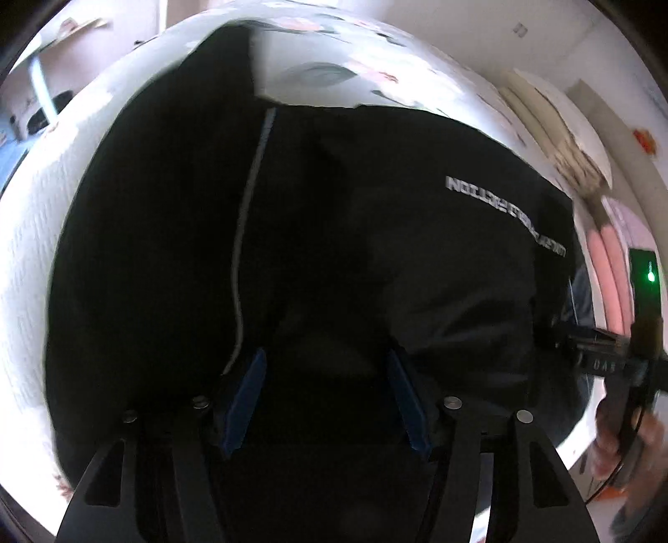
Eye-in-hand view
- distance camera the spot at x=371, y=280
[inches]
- From the lens, the spot at x=371, y=280 is about 5 in away.
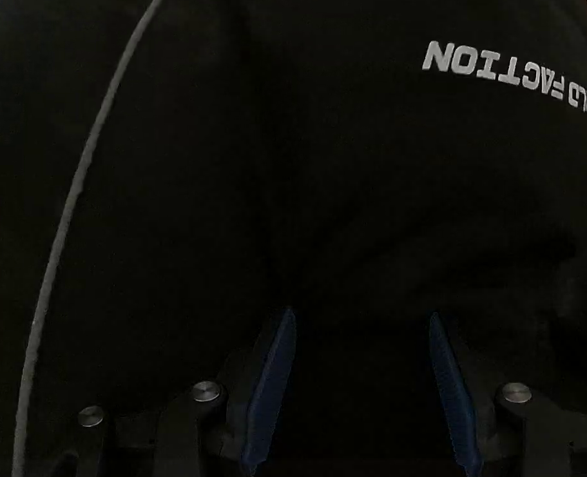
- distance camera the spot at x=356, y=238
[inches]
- From the lens, the spot at x=356, y=238 is about 5 in away.
